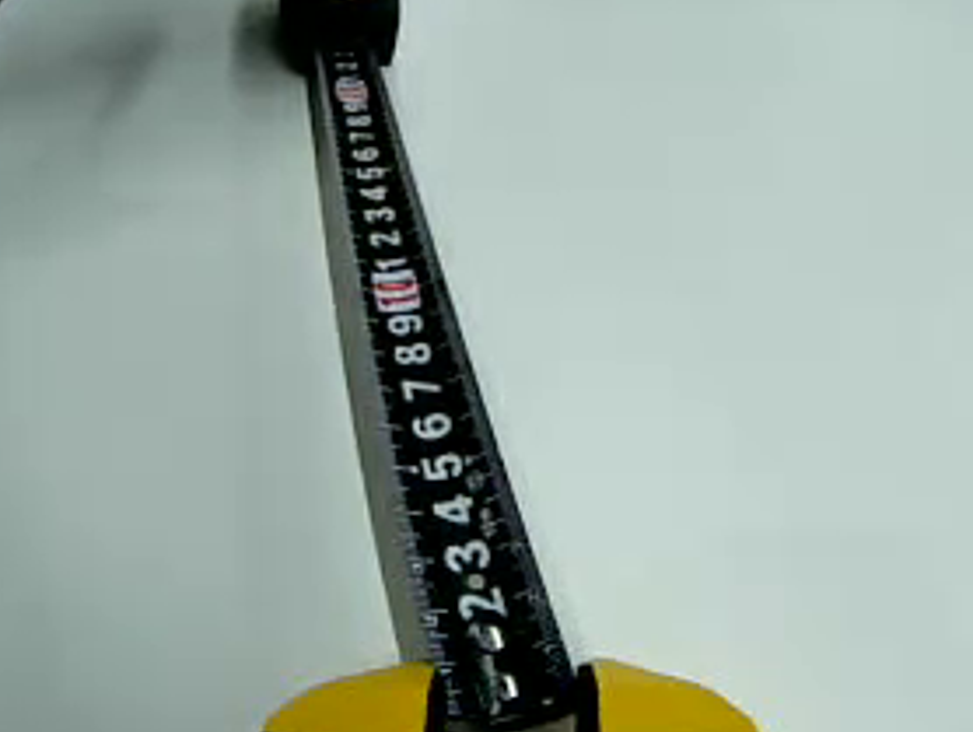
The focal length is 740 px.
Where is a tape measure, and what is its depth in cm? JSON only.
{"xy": [470, 600], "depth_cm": 11.9}
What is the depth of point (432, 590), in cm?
12.1
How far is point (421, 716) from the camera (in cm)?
8.4
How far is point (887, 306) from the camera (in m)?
0.198
